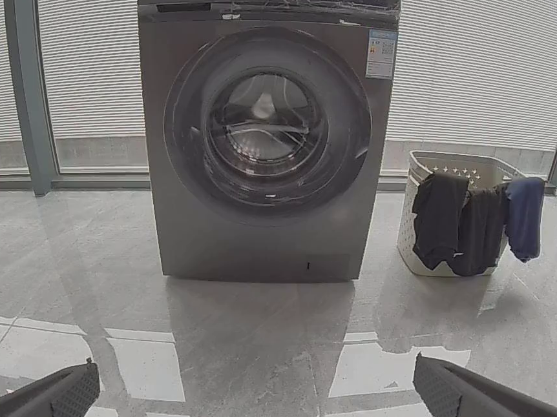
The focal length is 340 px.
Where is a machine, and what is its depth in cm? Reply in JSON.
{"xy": [269, 70], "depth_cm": 71.6}
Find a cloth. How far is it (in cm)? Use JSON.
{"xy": [523, 193], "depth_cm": 80.5}
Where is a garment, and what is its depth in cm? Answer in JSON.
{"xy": [484, 214], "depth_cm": 83.5}
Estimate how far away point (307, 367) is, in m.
0.712
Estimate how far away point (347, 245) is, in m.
0.914
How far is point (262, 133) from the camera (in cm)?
79.0
